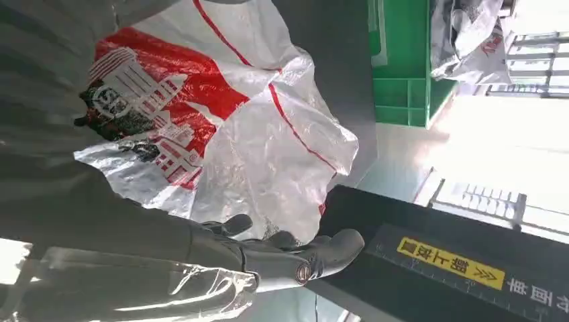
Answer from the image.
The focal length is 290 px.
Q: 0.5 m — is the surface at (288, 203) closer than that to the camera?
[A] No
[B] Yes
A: B
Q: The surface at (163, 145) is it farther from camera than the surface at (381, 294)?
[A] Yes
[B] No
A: B
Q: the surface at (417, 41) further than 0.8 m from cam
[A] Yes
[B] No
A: B
